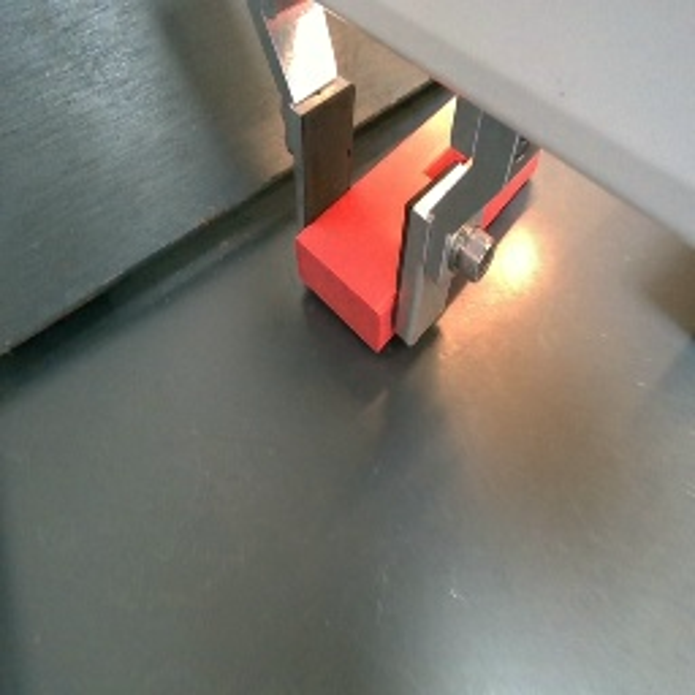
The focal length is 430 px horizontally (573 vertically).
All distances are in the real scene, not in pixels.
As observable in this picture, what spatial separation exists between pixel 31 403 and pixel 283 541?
9.5cm

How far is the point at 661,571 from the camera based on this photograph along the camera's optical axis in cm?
10.5

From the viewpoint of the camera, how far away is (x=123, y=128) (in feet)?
0.51

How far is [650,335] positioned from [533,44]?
0.11 m

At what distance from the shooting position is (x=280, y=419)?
0.13 m

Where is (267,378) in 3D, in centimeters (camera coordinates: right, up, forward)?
(-2.4, -0.7, 14.0)

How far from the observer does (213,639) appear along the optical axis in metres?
0.10

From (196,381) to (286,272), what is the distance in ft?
0.15

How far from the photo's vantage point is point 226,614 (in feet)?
0.35

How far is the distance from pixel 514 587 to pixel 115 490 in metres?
0.11

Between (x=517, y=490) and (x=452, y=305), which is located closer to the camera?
(x=517, y=490)

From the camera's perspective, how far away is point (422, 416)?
0.13 meters

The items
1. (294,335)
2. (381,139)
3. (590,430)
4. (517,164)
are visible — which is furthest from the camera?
(381,139)

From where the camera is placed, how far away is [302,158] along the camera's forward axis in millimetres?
140

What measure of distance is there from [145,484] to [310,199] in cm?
8.8

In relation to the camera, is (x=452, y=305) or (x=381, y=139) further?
(x=381, y=139)

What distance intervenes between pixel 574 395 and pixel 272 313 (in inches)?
3.98

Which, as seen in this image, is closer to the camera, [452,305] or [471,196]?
[471,196]

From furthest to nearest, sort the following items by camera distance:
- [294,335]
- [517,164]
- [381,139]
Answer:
[381,139] > [294,335] > [517,164]

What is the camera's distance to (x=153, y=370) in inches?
5.68

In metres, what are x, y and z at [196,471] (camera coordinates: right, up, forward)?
(-0.042, -0.027, 0.125)

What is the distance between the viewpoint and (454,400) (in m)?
0.13

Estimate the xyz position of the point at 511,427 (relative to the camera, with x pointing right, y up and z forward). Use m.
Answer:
(0.051, -0.017, 0.126)
